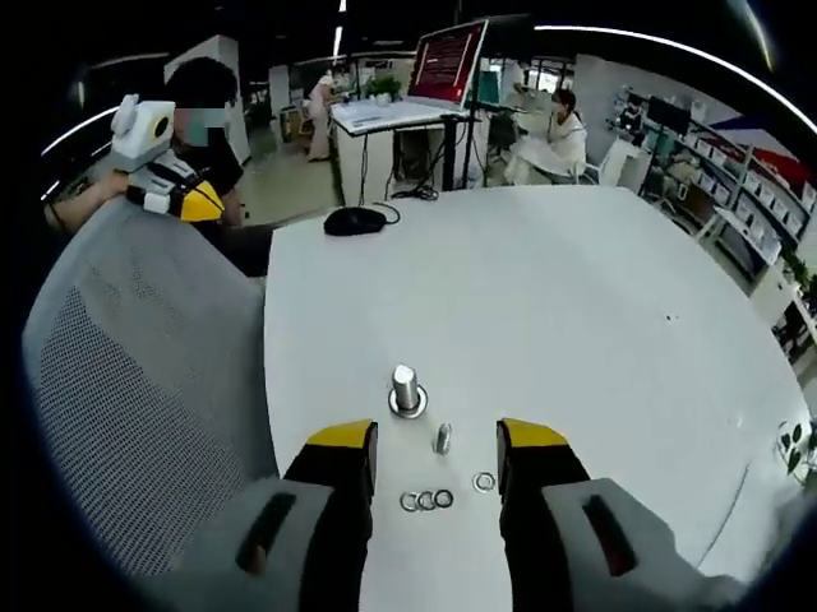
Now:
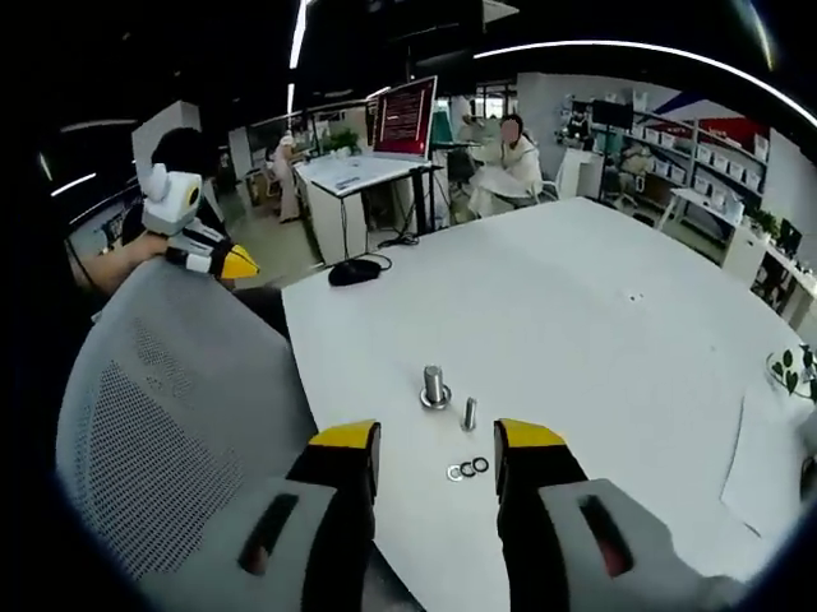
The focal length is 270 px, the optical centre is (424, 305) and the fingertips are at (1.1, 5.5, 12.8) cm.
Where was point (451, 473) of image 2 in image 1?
[408, 502]
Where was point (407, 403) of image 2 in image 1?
[375, 400]
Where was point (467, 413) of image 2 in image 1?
[440, 436]
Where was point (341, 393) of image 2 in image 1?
[304, 370]
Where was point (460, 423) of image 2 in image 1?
[431, 443]
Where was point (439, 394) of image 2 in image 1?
[412, 400]
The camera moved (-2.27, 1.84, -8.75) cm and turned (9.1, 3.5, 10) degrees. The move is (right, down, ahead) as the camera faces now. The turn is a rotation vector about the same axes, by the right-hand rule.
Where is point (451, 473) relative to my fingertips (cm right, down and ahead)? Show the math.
Same point in image 1: (408, 502)
Lens distortion: too large to triangulate
Depth ≈ 24.6 cm
Right of the camera ≈ 2.8 cm
Down from the camera ≈ 17.9 cm
Offset = (right, down, depth) - fingertips = (2.8, 17.9, 24.6) - (1.1, 5.5, 12.8) = (1.7, 12.4, 11.8) cm
Is that point where the fingertips would close? no
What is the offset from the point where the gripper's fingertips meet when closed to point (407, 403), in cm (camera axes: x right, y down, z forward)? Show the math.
Same point in image 1: (375, 400)
Lens distortion: small
Without the rotation = (375, 400) rotated by (-9.1, -3.5, -10) degrees = (376, 462)
Disparity in y = 462 - 403 = 59 px
Pixels from centre = 462 - 305 = 157 px
Depth = (focal length × move down - pixels from centre × move ahead) / disparity = (270 × 1.84 - 157 × (-8.75)) / 59 = (496.8 - (-1373.75)) / 59 = 1870.55 / 59 = 31.7 cm
Right of the camera ≈ -2.0 cm
Down from the camera ≈ 12.1 cm
Offset = (right, down, depth) - fingertips = (-2.0, 12.1, 31.7) - (1.1, 5.5, 12.8) = (-3.1, 6.6, 18.9) cm
Is that point where the fingertips would close? no
